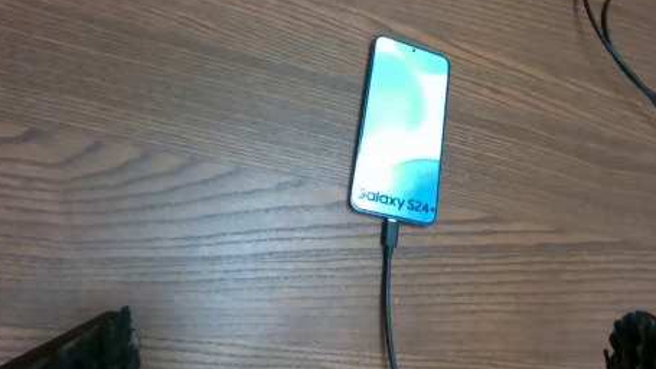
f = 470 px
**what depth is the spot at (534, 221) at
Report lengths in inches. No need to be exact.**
Maybe 17 in.

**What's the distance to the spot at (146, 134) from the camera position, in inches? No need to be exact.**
13 in, roughly.

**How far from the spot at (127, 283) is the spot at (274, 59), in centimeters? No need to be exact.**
About 20 cm, straight-line.

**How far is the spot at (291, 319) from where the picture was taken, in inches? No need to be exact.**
I'd estimate 13 in.

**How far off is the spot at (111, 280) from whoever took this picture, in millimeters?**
Roughly 310 mm from the viewpoint.

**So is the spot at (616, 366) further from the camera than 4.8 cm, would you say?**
yes

